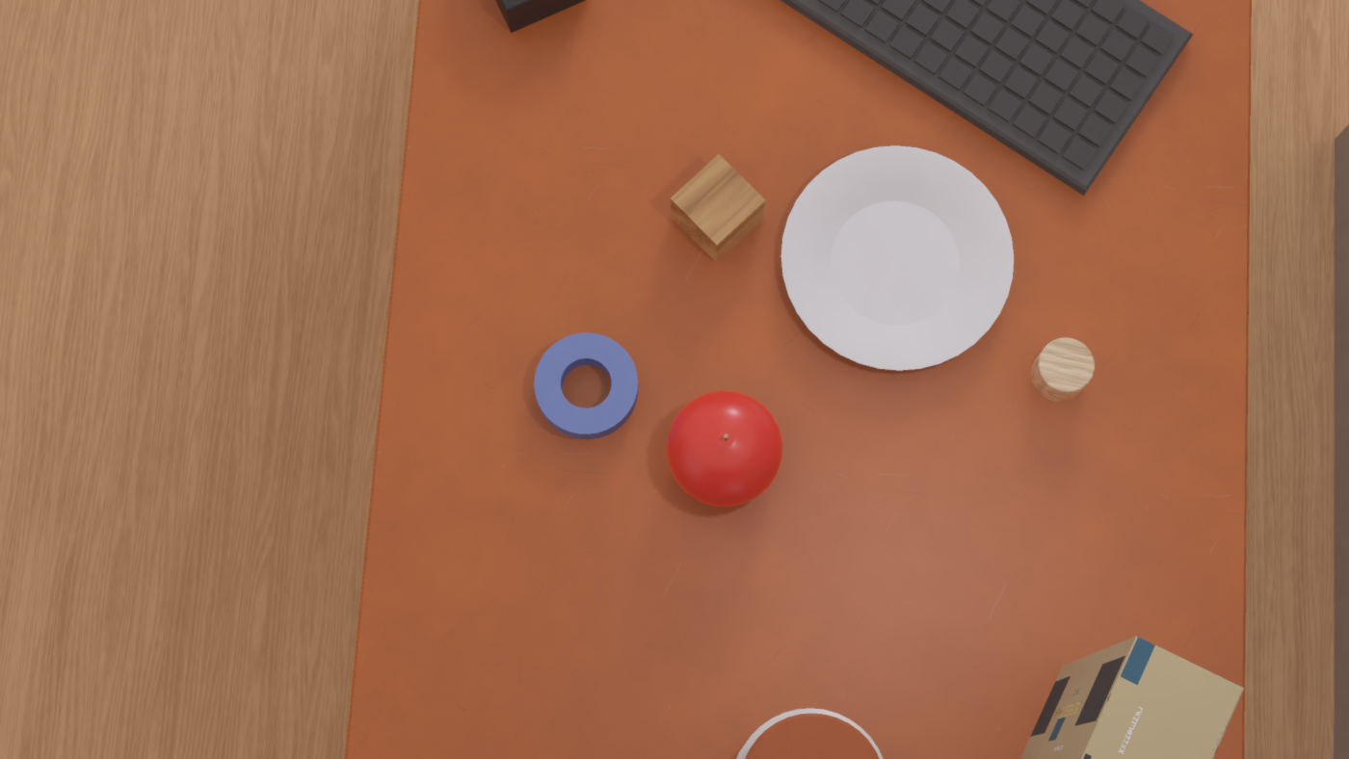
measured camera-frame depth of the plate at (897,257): 1.33 meters
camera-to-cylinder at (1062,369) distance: 1.29 meters
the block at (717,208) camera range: 1.30 meters
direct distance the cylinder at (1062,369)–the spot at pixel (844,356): 0.14 meters
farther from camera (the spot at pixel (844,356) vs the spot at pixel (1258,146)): the spot at pixel (1258,146)
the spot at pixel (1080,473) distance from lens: 1.31 meters
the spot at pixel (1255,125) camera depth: 2.05 meters
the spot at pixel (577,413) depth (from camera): 1.30 meters
